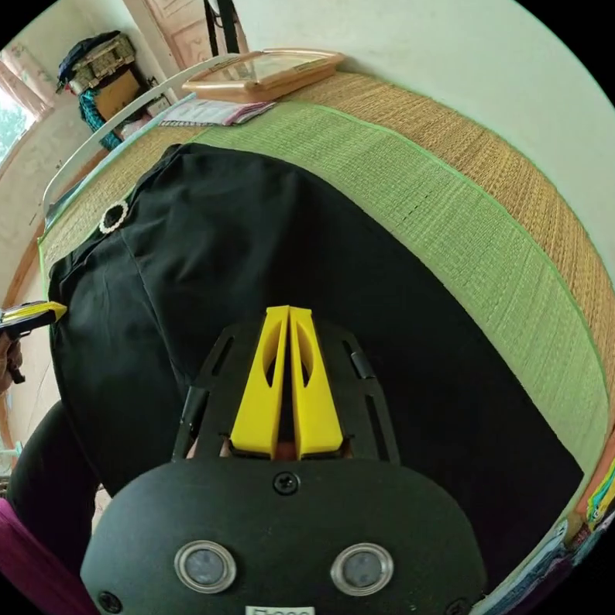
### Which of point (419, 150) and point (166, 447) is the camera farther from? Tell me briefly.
Seen from the camera, of point (419, 150) and point (166, 447) the further one is point (419, 150).

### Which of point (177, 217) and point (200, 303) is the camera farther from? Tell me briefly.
Seen from the camera, of point (177, 217) and point (200, 303) the further one is point (177, 217).

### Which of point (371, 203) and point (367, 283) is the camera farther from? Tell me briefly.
Seen from the camera, of point (371, 203) and point (367, 283) the further one is point (371, 203).

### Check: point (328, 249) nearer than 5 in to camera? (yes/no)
no

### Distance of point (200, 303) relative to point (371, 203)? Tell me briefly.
The distance separating point (371, 203) and point (200, 303) is roughly 10.1 in.

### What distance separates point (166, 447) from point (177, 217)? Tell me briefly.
Point (166, 447) and point (177, 217) are 12.4 in apart.

